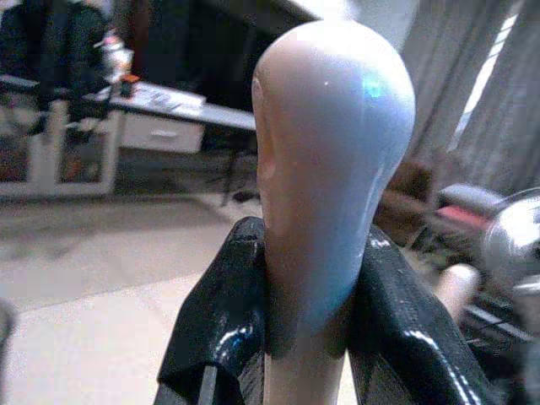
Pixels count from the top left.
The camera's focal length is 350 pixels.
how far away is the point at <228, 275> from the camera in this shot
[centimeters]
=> 6.7 centimeters.
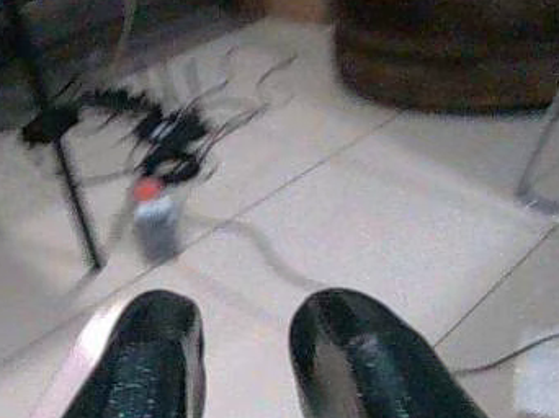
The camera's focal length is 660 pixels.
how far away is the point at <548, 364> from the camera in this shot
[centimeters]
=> 102.3 centimeters.
